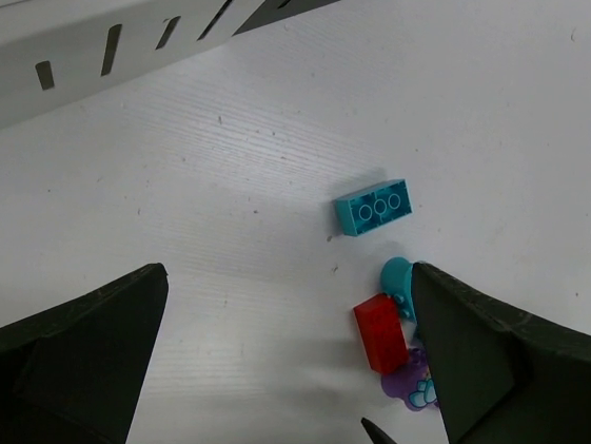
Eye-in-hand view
1. What's the straight distance from the surface at x=224, y=426 over to the white box near x=89, y=32? Give it in cm. Answer in JSON.
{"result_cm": 27.8}
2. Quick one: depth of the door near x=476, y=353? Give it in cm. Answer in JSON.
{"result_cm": null}
